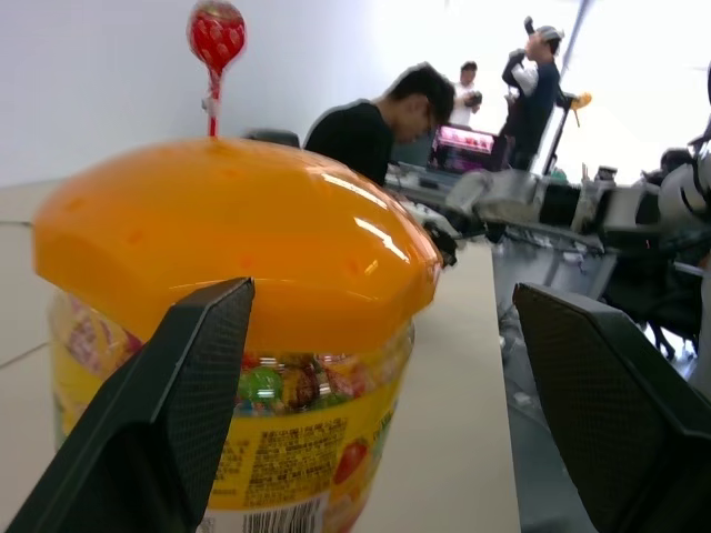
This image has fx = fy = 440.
**Question:** Which is the more distant of the spot at pixel (x=648, y=191) and the spot at pixel (x=321, y=278)?
**Answer:** the spot at pixel (x=648, y=191)

**Question:** Which is the more distant of the spot at pixel (x=314, y=235) and the spot at pixel (x=210, y=341)?
**Answer:** the spot at pixel (x=314, y=235)

**Question:** Which is the more distant of the spot at pixel (x=263, y=265) and the spot at pixel (x=658, y=185)?
**Answer:** the spot at pixel (x=658, y=185)

**Question:** Can you estimate how far the spot at pixel (x=168, y=284) is from the spot at pixel (x=648, y=191)?
**Answer:** roughly 0.494 m

